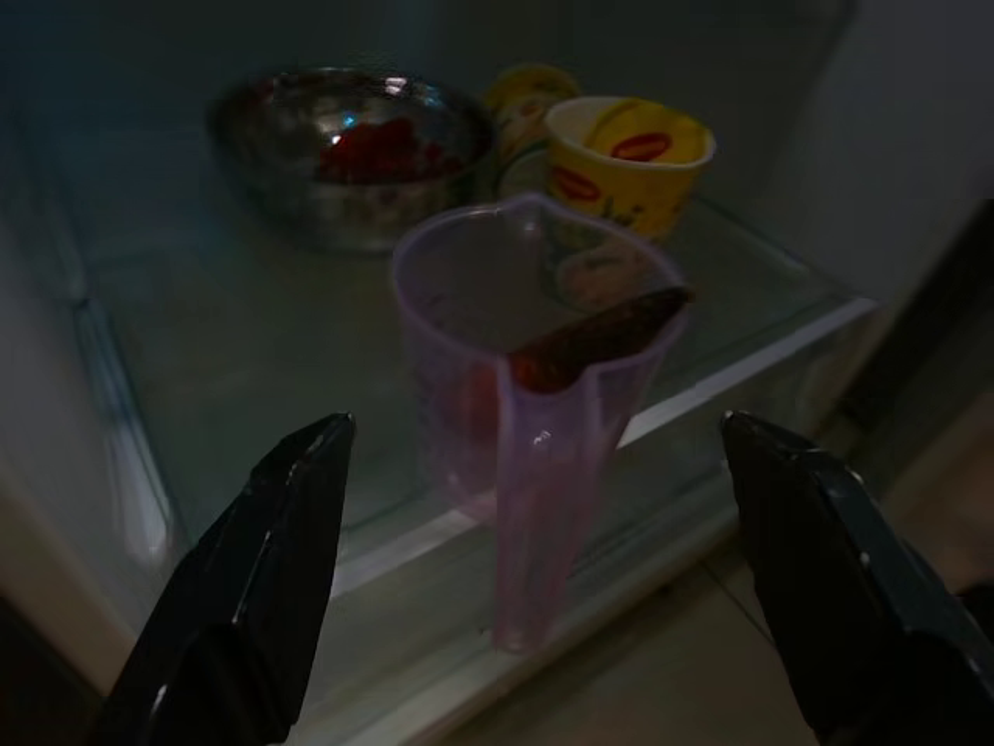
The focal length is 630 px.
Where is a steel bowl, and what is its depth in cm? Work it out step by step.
Position in the image: (271, 125)
Opposite edges: (216, 152), (493, 168)
Size in pixels = √((493 − 216)² + (168 − 152)²) = 277 px
True size ≈ 17.0 cm
Depth = focal length × true size / size in pixels = 630 × 17.0 / 277 = 38.7 cm
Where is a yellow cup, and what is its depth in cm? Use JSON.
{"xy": [640, 195], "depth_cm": 33.5}
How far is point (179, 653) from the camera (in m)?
0.063
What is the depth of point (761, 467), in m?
0.093
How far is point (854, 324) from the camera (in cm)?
43.2
